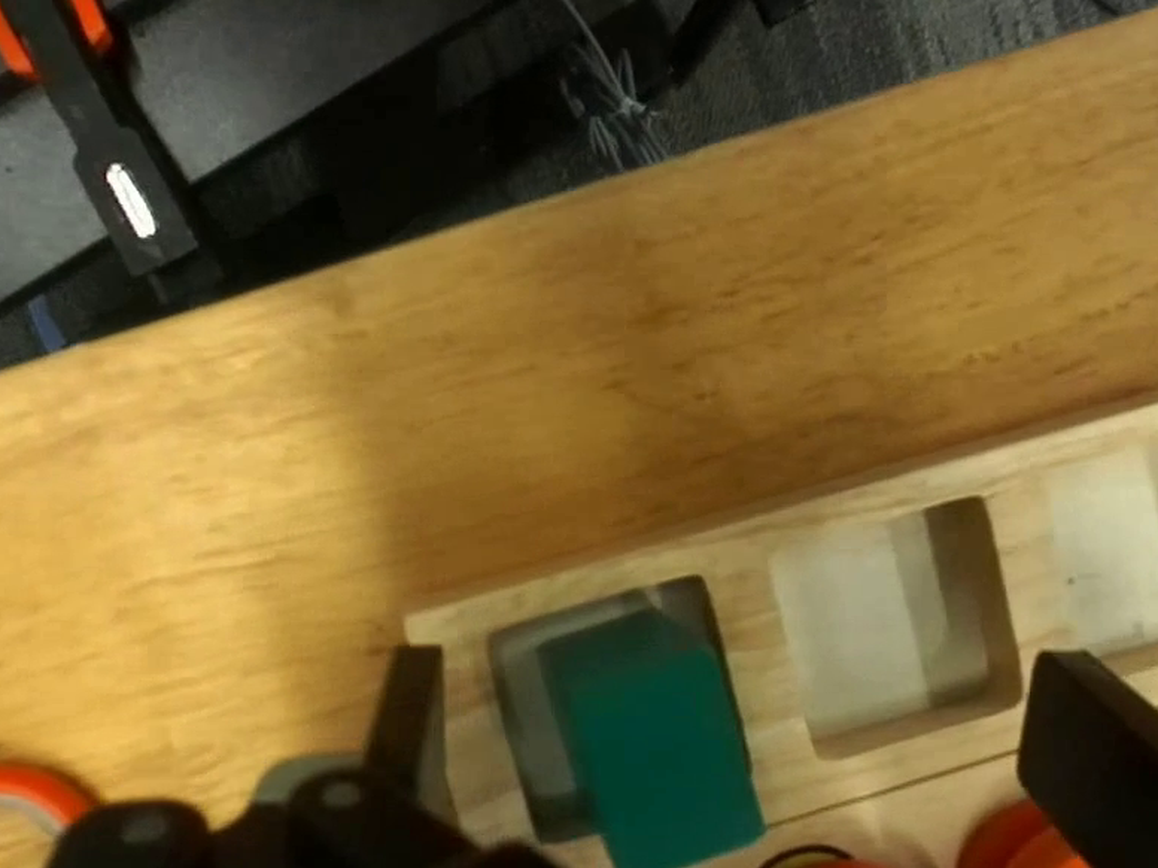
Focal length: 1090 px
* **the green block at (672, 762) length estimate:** 40 millimetres.
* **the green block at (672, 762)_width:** 25 millimetres.
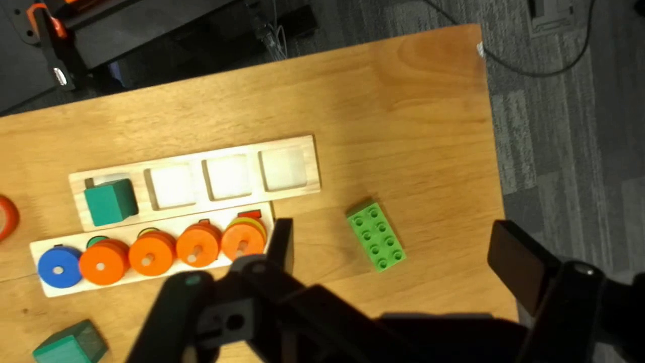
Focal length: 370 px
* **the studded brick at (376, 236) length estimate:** 67 millimetres.
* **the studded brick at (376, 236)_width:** 32 millimetres.
